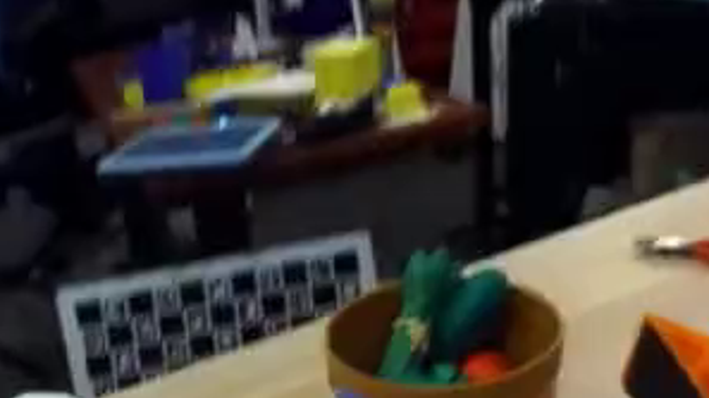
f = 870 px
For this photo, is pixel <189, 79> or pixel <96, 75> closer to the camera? Pixel <189, 79>.
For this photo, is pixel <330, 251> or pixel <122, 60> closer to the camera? Pixel <330, 251>.
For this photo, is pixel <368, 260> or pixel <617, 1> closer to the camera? Pixel <368, 260>.
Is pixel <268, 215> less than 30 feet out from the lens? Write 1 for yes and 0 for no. 1
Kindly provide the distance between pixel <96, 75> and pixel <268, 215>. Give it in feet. 3.6 feet.
